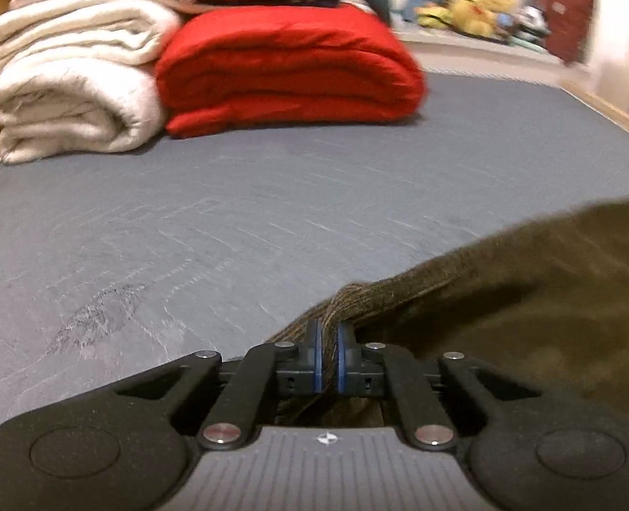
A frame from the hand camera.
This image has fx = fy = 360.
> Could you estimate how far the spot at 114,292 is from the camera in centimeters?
approximately 43.3 cm
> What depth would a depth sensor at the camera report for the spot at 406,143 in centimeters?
approximately 76.3 cm
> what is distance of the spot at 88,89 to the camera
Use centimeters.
approximately 66.4 cm
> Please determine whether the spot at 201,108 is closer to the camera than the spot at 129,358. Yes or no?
no
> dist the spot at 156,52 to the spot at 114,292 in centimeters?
approximately 61.1 cm
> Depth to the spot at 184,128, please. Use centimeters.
approximately 80.7 cm
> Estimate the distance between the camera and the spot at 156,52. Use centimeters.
approximately 70.6 cm
